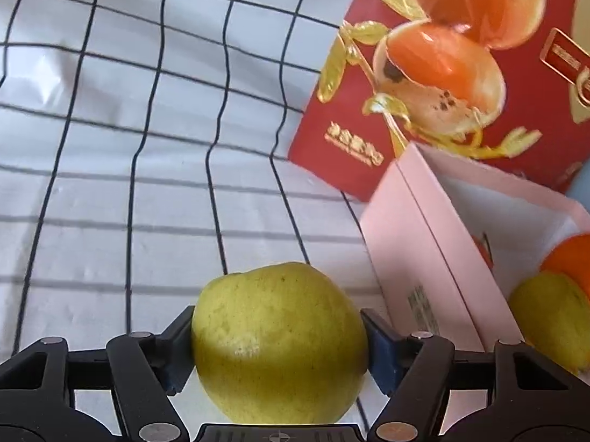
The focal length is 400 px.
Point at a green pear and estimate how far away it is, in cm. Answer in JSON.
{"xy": [281, 348], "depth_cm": 10.5}
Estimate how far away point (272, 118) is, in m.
0.271
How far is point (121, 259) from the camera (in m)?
0.179
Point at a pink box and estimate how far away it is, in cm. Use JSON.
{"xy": [433, 202], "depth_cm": 18.6}
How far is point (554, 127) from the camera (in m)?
0.228
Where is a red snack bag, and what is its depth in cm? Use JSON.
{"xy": [507, 13], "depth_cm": 18.5}
